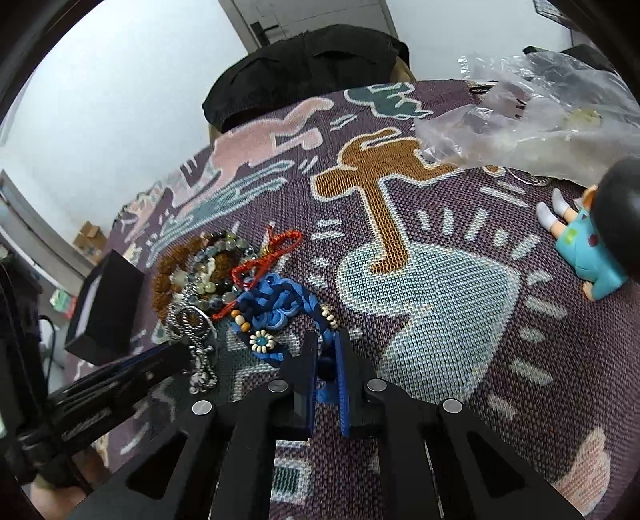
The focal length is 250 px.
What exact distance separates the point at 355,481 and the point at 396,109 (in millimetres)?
373

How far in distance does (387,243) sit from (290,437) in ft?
0.42

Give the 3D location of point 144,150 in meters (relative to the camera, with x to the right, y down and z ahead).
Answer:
(-1.291, -0.901, 1.251)

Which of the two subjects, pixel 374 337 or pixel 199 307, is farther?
pixel 199 307

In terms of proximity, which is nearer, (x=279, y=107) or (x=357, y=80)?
(x=357, y=80)

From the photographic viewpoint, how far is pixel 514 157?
0.361 ft

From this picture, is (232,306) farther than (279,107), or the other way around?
(279,107)

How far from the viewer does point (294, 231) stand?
19.0cm

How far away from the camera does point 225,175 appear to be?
1.055 feet

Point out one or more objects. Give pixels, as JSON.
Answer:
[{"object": "blue braided bracelet", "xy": [276, 300]}, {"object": "red cord", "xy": [276, 256]}]

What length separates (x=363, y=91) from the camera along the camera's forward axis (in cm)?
28.5

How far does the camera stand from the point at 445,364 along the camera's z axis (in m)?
0.11

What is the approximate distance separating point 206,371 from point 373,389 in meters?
0.12

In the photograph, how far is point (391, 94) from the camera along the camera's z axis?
0.899 feet

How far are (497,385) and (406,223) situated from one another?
11.7 centimetres

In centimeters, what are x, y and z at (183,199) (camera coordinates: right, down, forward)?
(-22.9, -12.3, 34.0)

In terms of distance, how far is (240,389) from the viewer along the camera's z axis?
0.14 meters

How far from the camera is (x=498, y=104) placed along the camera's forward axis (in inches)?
5.67
